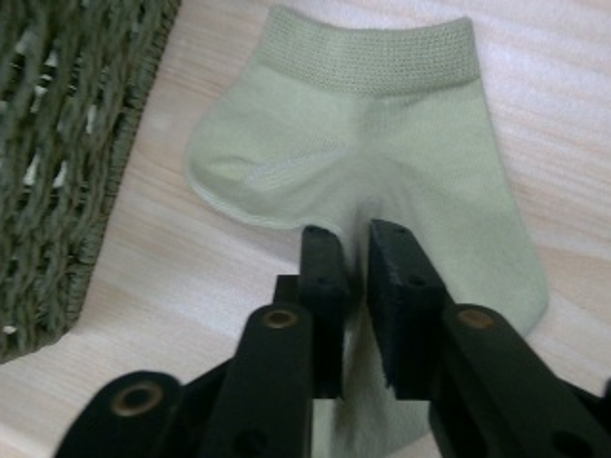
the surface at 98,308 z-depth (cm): 15.8
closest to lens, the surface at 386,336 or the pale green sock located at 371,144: surface at 386,336
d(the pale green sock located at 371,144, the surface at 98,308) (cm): 11.8
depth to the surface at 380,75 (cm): 12.8
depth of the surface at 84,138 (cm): 12.5
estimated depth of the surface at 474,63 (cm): 12.5
